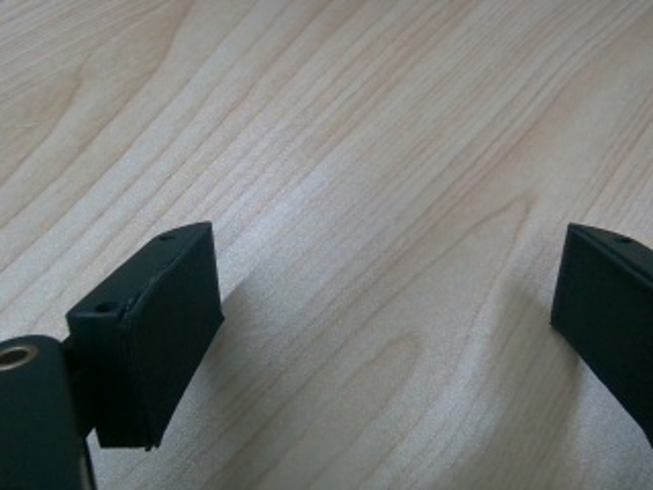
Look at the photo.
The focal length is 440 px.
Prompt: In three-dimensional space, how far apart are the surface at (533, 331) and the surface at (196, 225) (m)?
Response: approx 0.08m

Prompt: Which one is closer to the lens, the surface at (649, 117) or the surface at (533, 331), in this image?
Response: The surface at (533, 331) is closest.

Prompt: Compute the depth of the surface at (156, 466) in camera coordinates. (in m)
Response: About 0.09m.

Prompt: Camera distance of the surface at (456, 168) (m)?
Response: That's 0.12m.

